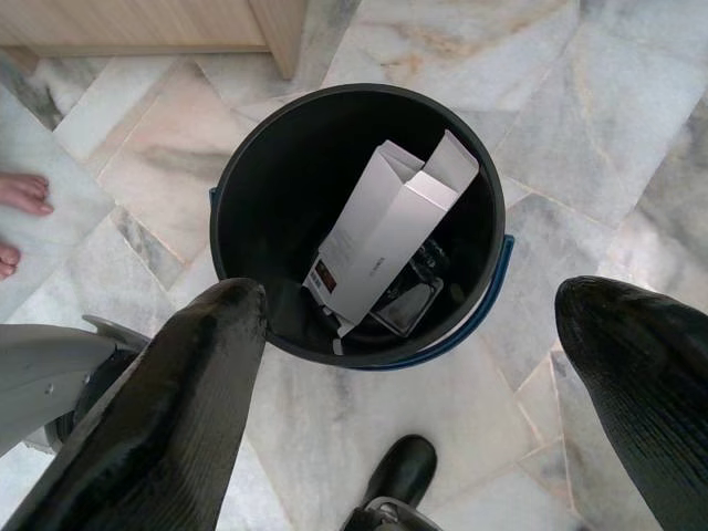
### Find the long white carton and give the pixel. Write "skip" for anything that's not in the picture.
[382, 238]

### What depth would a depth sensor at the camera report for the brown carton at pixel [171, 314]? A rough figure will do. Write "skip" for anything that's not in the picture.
skip

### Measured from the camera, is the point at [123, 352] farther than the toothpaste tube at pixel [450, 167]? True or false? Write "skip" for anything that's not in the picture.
skip

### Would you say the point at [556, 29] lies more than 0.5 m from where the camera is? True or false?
true

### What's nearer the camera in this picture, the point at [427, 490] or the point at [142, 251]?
the point at [427, 490]

